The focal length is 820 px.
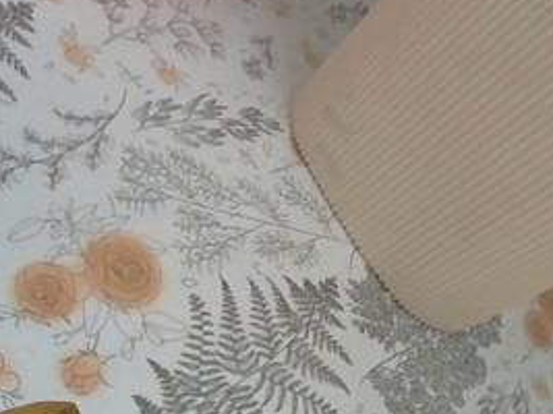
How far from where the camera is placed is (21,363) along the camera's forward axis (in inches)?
13.77

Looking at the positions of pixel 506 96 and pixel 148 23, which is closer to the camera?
pixel 506 96

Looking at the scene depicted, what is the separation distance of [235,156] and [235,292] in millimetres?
92

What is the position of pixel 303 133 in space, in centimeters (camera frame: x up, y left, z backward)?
(4.7, -1.8, -51.5)

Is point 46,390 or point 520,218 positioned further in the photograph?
point 520,218

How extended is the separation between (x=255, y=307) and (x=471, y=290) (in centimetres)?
13.2

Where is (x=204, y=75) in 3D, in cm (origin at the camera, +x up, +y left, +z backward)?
(8.3, 4.4, -51.0)

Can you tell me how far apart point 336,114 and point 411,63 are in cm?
6.5

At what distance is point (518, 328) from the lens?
22.76 inches

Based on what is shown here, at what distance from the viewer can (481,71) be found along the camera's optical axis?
0.41 metres

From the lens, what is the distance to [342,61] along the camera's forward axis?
1.600ft

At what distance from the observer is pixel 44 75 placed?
1.421 feet

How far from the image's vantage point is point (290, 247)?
479mm

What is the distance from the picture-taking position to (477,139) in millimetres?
421

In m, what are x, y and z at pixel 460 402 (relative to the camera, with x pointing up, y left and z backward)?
(-0.119, -0.113, -0.500)

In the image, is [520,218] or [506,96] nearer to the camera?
[506,96]

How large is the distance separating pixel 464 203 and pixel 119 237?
18.4 centimetres

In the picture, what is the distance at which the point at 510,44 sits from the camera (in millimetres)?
393

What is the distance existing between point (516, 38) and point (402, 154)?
0.318ft

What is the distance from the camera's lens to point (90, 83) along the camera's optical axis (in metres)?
0.45

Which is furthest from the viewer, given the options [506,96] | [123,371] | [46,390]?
[506,96]

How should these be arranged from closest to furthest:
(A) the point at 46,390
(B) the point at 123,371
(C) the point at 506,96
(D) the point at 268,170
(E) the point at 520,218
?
(A) the point at 46,390 → (B) the point at 123,371 → (C) the point at 506,96 → (E) the point at 520,218 → (D) the point at 268,170

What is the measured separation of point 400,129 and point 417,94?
0.02 metres
